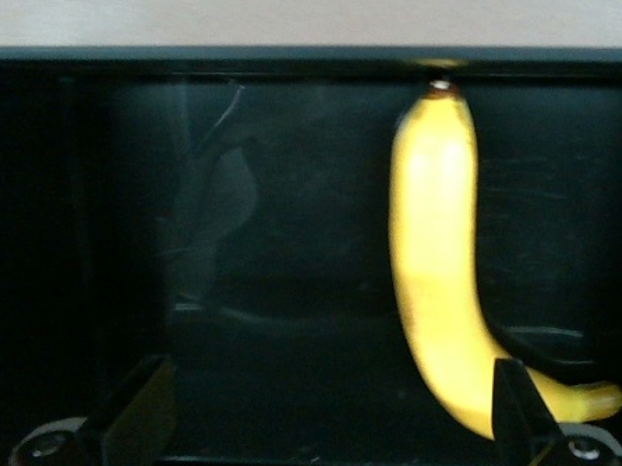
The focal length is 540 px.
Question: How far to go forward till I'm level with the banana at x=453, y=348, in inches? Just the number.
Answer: 2.9

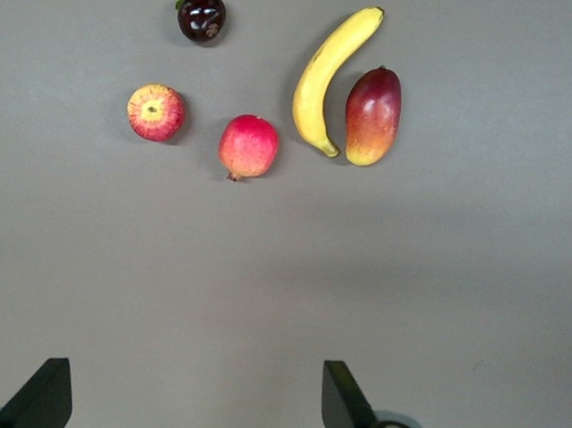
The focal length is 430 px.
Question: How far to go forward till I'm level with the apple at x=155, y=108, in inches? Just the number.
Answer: 14.9

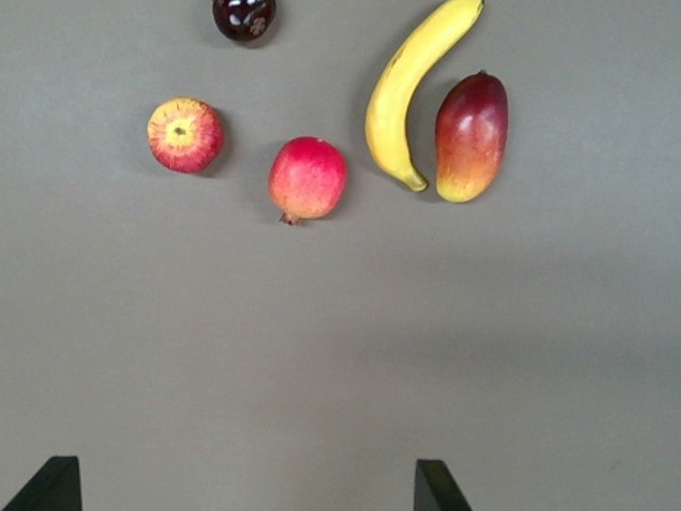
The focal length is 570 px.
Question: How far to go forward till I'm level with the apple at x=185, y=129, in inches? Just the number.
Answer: 15.1

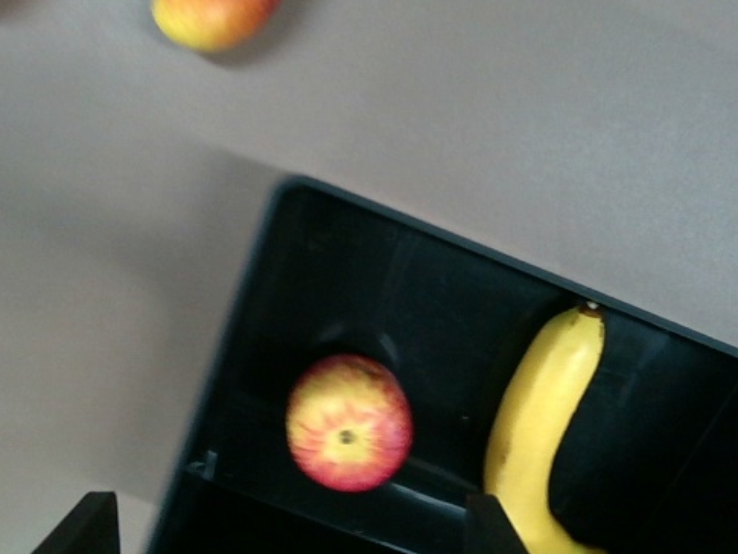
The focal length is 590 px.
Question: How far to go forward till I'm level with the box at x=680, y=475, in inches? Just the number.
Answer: 8.7

